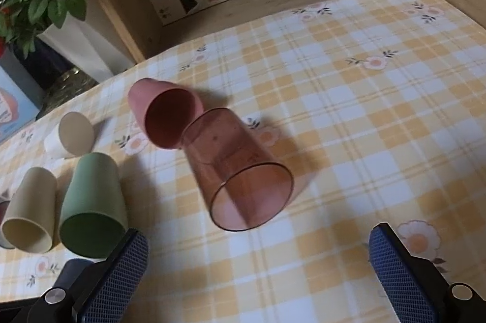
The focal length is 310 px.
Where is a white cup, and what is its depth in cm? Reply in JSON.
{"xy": [70, 138], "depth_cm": 37.1}
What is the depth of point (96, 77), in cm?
55.2
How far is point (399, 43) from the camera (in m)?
0.352
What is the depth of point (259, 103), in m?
0.351
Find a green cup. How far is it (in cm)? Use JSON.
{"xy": [92, 224], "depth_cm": 29.1}
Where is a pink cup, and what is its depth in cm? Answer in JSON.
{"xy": [163, 107], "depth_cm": 36.5}
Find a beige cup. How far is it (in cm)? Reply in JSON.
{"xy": [29, 220], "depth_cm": 27.0}
